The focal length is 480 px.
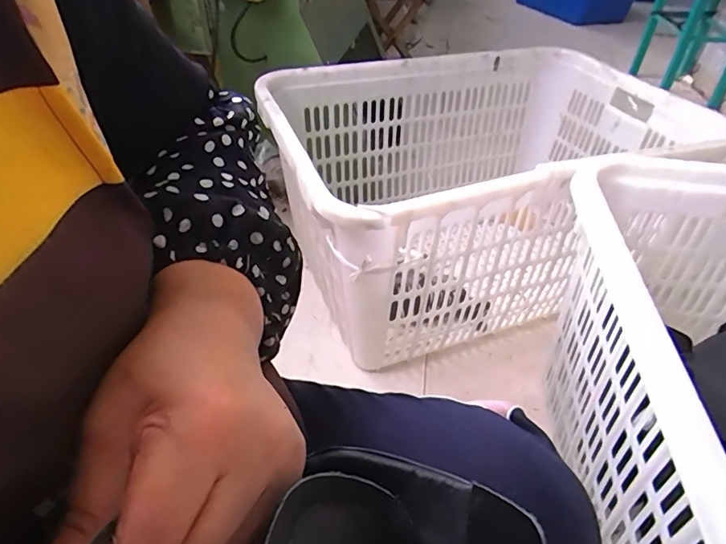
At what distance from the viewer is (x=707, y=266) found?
702 mm

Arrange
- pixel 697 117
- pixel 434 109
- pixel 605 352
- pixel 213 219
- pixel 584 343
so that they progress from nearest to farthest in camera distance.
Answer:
1. pixel 213 219
2. pixel 605 352
3. pixel 584 343
4. pixel 697 117
5. pixel 434 109

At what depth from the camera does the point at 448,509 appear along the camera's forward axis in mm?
217

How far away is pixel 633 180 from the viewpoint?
2.083 ft

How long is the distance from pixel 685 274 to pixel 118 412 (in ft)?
2.579

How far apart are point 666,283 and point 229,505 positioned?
0.754m

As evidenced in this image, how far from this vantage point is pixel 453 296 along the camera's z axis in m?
0.755

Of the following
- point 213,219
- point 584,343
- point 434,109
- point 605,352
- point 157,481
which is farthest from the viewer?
point 434,109

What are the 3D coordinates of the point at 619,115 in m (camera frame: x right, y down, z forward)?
(0.511, -0.312, 0.942)

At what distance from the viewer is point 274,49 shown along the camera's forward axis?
0.935m

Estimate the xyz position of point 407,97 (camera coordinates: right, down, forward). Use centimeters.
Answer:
(9.4, -36.6, 100.2)

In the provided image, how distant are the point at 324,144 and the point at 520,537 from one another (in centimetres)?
87.8

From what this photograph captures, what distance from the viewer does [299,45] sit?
3.027ft

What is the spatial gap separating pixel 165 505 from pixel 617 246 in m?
0.494

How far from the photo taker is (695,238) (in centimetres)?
68.3

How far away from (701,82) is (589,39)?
1.981 ft

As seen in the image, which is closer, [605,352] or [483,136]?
[605,352]

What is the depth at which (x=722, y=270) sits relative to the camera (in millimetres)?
704

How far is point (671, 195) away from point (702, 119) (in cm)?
27.3

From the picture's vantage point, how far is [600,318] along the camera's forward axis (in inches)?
22.36

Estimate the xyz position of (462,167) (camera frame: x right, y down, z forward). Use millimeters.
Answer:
(238, -252, 1145)

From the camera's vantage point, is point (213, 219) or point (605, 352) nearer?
point (213, 219)
